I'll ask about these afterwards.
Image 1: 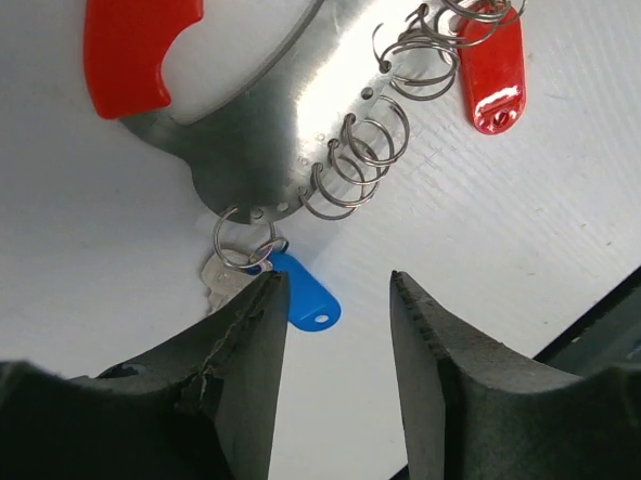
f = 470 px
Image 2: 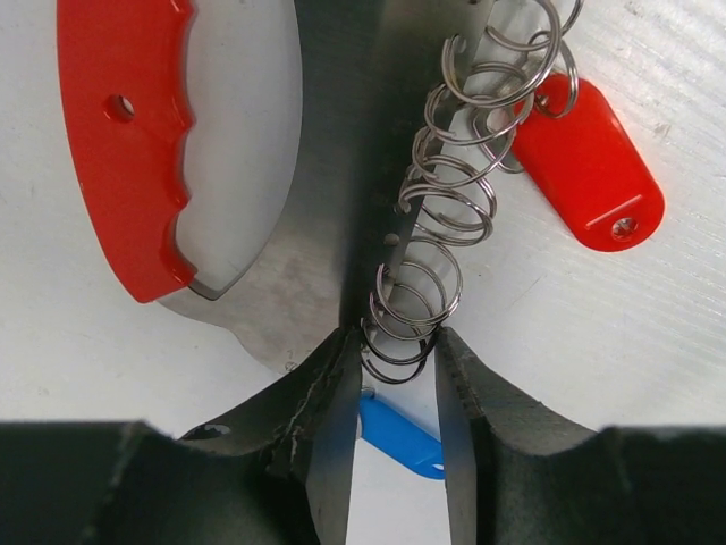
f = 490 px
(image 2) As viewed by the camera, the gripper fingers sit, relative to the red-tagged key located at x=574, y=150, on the left.
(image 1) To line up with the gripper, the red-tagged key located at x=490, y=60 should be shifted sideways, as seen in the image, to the left.
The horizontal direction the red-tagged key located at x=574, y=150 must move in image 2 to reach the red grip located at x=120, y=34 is left.
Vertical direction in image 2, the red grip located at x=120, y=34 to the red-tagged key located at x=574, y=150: down.
